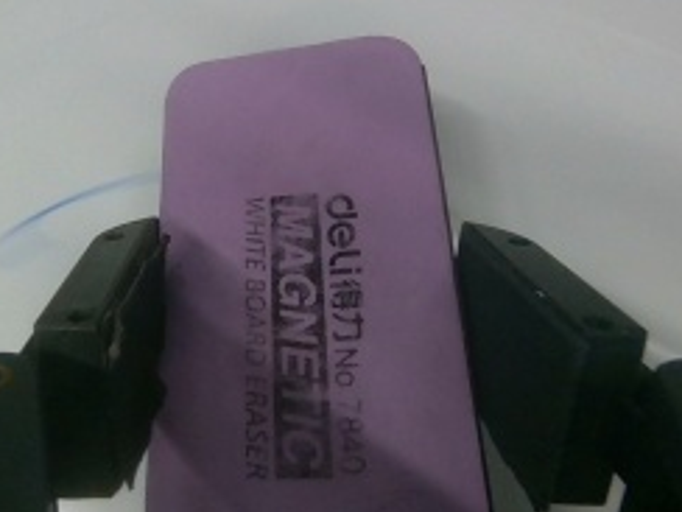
Give me the range from the camera to the eraser at (325, 323). Round it.
around 0.09 metres
Depth of pixel (219, 443) from the viewer? Round it.
around 0.08 metres
distance camera pixel (641, 155)
Round it.
around 0.14 metres
I'm trying to tell which is farther from the camera, pixel (269, 191) or pixel (12, 174).
pixel (12, 174)
Distance of pixel (71, 121) from the lens? Round it.
around 0.15 metres
What distance is pixel (32, 398) from the camera at? Round it.
around 0.06 metres
